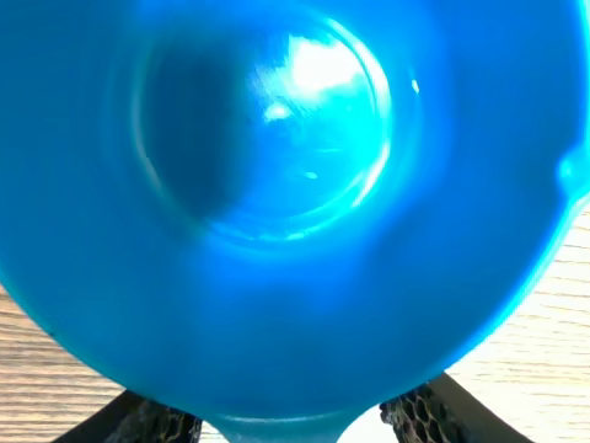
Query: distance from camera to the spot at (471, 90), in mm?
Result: around 79 millimeters
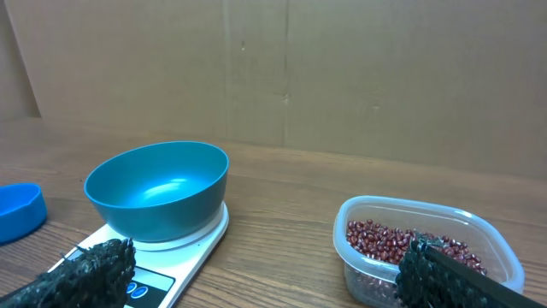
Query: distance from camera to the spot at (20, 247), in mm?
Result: around 362 millimeters
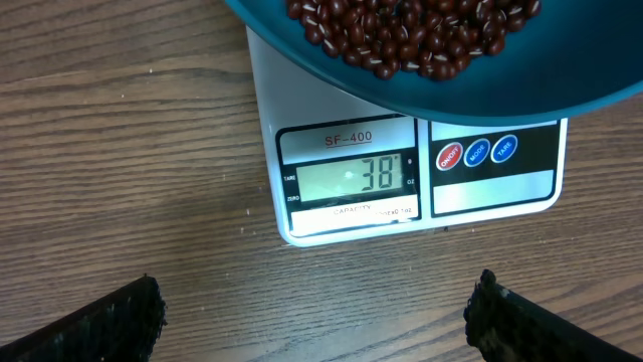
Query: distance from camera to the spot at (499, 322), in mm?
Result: around 85 millimeters
